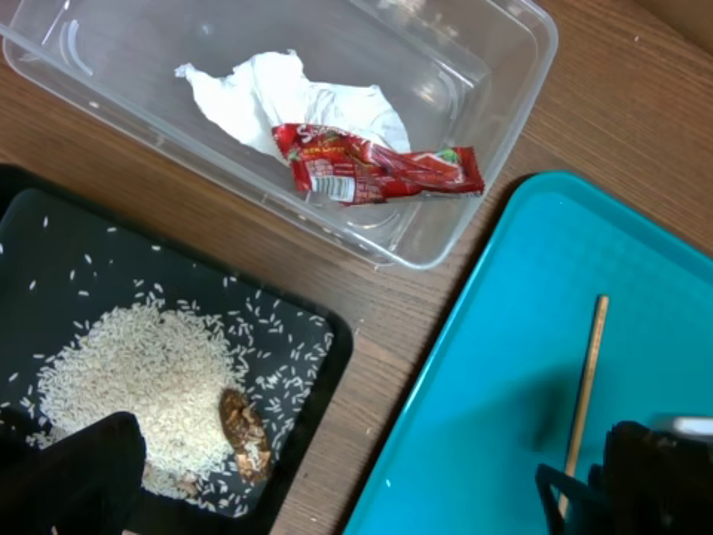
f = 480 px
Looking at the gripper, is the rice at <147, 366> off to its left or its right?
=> left
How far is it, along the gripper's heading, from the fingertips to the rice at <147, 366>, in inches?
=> 8 in
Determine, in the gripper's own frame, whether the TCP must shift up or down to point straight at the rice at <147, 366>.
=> down
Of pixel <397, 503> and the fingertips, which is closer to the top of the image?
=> the fingertips
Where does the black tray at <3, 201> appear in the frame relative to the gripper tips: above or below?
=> above
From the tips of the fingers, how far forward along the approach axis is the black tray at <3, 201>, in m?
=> 0.24 m
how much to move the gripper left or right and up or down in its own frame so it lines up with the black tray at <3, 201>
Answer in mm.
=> 256 mm left, then 31 mm down
